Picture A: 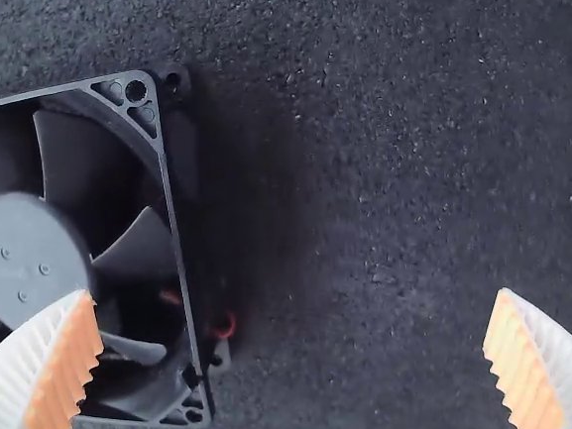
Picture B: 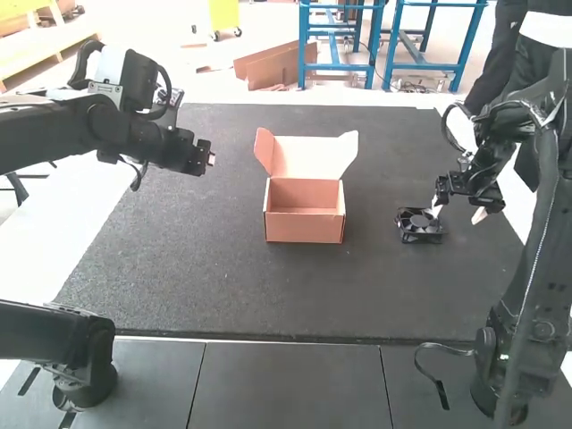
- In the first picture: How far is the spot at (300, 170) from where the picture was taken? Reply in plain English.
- About 14.3 cm from the camera.
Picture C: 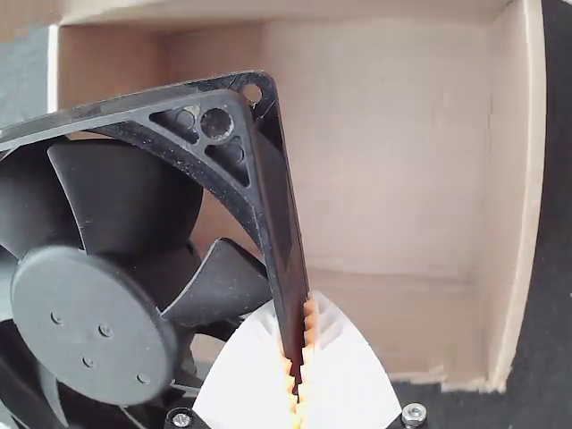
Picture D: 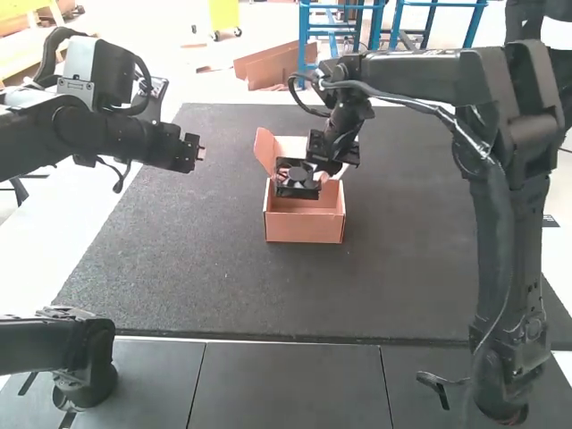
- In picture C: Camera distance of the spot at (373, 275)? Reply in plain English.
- Roughly 24.9 cm from the viewpoint.
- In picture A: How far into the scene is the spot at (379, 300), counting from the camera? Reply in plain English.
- That's 15.3 cm.
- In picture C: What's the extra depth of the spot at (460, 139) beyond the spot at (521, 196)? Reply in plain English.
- 8.2 cm behind.
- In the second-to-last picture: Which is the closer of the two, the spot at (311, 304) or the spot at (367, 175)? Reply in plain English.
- It's the spot at (311, 304).
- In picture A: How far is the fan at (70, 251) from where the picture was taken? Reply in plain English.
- 12.3 cm, roughly.
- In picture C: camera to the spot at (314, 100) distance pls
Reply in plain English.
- About 23.3 cm from the camera.
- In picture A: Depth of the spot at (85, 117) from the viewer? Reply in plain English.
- Somewhere near 11.7 cm.
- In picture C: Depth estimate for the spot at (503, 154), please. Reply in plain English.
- That's 17.6 cm.
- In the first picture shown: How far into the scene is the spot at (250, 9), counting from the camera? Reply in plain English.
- Looks like 13.1 cm.
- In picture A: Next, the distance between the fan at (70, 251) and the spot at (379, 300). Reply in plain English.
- Roughly 8.5 cm in a straight line.
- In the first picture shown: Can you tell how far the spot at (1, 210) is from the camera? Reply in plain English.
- Its depth is about 12.2 cm.
